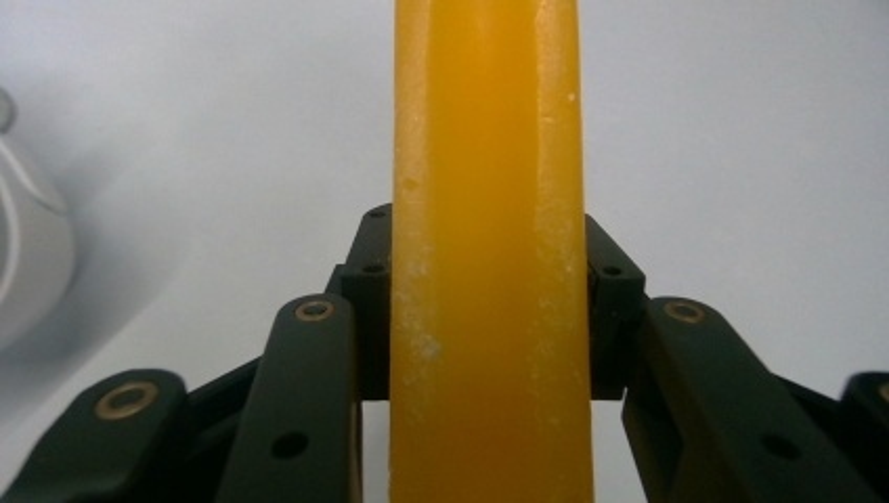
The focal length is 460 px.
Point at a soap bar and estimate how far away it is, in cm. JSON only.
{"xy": [489, 388], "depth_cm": 7.2}
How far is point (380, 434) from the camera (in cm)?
18.7
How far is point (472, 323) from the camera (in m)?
0.073
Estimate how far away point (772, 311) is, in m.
0.218
